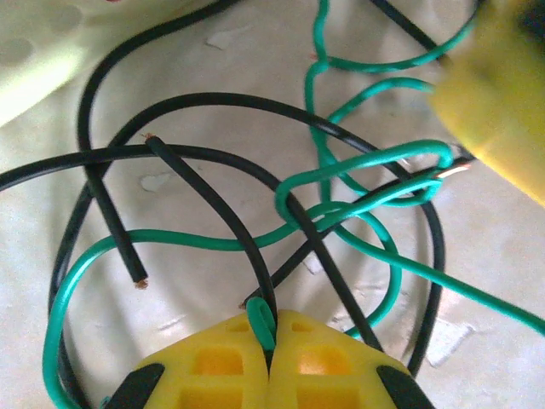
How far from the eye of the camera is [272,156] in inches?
4.11

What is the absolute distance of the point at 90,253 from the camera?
0.269 feet

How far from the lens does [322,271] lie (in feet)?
0.33

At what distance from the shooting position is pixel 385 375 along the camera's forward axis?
61 mm

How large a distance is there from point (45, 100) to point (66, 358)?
7.8 cm

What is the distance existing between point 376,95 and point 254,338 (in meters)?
0.08

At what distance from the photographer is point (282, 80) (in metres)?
0.11

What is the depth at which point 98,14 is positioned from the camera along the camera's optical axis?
0.10 meters

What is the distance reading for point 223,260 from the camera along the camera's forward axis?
3.91 inches

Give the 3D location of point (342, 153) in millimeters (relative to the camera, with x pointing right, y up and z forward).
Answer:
(24, 17, 106)

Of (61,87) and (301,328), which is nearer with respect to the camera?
(301,328)

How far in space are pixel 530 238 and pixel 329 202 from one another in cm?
6.7

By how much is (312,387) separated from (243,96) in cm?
7.9

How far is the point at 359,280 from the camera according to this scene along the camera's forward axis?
0.328 ft

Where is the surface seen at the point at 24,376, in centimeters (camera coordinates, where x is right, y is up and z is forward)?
(-6.8, -4.7, 9.2)

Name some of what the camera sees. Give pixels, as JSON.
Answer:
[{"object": "black cable", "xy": [255, 100]}]
